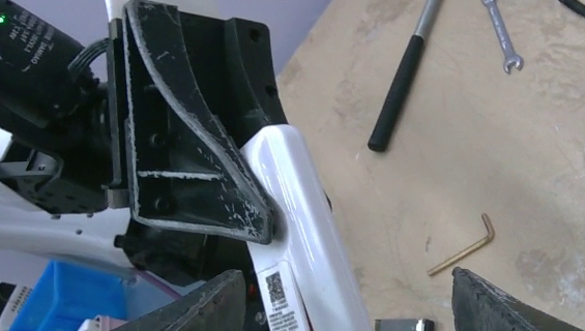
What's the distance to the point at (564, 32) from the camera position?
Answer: Depth: 33.4 centimeters.
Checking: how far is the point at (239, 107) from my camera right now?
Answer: About 23.2 centimeters.
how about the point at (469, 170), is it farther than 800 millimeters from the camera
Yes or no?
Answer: No.
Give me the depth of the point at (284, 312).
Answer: About 17.3 centimeters.
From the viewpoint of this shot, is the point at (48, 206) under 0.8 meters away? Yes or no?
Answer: Yes.
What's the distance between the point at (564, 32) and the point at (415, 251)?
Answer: 21.0 centimeters or so.
